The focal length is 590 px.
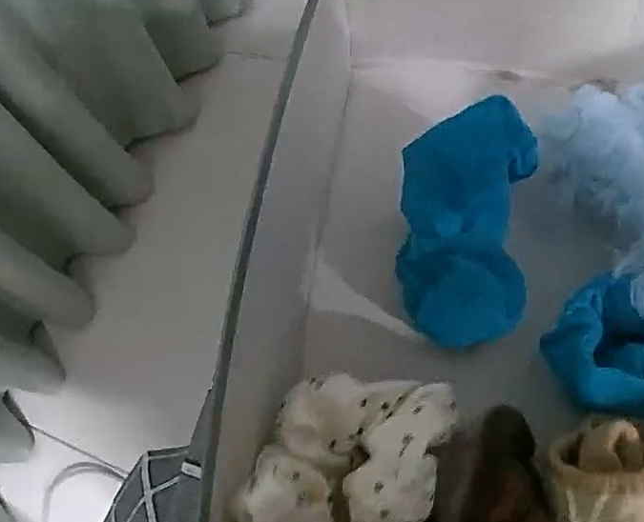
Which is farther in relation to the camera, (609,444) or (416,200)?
(416,200)

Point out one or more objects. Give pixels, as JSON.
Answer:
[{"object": "white box", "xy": [288, 209]}]

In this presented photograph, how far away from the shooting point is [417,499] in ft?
0.524

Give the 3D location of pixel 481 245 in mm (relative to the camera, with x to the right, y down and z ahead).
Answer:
(56, -6, 202)

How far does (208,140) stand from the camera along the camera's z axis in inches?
38.84

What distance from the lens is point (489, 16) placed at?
0.861 feet

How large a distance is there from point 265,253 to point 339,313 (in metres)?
0.078

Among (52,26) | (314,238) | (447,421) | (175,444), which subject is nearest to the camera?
(447,421)

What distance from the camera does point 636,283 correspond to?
0.198m

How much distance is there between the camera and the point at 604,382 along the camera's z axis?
18.8cm

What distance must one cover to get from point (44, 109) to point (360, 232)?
1.945ft

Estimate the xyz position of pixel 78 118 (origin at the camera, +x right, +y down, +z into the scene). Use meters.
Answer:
(-0.338, -0.210, 0.753)

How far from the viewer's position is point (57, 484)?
31.72 inches

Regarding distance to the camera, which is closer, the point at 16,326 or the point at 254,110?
the point at 16,326

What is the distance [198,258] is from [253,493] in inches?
30.31

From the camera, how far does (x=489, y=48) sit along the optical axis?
0.283 meters

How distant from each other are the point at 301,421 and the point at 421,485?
0.142ft

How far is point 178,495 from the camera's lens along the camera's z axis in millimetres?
272
